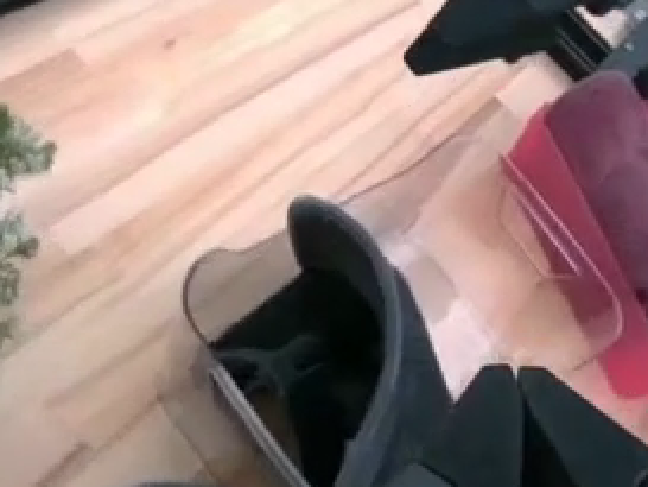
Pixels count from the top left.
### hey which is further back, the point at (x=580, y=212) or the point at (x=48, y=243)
the point at (x=580, y=212)

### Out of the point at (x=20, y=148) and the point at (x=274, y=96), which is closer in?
the point at (x=20, y=148)

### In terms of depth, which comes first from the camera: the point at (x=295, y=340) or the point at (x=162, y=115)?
the point at (x=295, y=340)

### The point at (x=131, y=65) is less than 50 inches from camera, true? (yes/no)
yes

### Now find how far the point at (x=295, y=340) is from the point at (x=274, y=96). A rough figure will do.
about 9 inches

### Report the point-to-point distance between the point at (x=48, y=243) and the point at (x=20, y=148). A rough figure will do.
about 7 inches

